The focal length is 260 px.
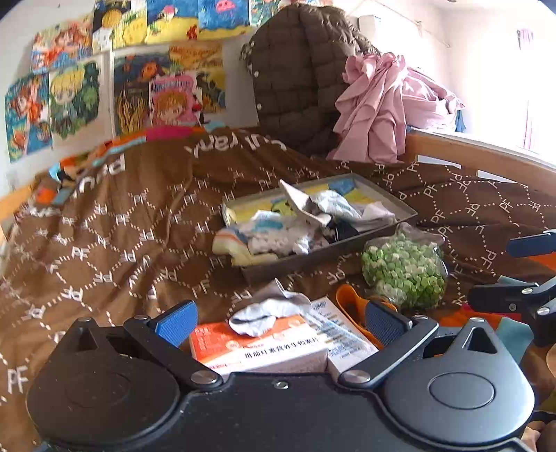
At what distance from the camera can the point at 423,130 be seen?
24.16 inches

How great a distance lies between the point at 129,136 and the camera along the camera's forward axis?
2.254ft

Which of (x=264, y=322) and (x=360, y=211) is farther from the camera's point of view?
(x=360, y=211)

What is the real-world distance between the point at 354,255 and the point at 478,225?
248 millimetres

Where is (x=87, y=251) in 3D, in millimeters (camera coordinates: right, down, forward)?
(-347, 20, 372)

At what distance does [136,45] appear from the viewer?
2.490ft

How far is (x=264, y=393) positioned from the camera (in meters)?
0.055

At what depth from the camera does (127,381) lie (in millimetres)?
51

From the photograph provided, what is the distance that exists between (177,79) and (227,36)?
0.327m

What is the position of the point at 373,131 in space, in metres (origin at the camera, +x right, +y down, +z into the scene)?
(0.251, -0.296, 0.633)

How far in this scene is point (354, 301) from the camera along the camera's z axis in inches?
12.55

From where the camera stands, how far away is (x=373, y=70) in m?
0.636

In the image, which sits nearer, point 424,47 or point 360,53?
point 360,53

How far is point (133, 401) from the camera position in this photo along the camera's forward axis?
45 mm

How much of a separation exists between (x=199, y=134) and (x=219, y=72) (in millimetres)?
548

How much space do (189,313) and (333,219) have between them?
0.376 m

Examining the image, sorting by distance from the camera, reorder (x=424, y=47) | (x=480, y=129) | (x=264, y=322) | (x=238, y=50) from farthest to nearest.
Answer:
(x=480, y=129) > (x=424, y=47) > (x=238, y=50) > (x=264, y=322)

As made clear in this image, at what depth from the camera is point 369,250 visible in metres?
0.374

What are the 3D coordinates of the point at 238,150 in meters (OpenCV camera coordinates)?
(-0.122, -0.258, 0.711)

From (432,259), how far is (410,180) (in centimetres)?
25.0

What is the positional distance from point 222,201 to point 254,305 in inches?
15.34

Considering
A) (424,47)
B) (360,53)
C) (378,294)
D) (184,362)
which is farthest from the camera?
(424,47)

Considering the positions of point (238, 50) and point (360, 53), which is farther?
point (238, 50)
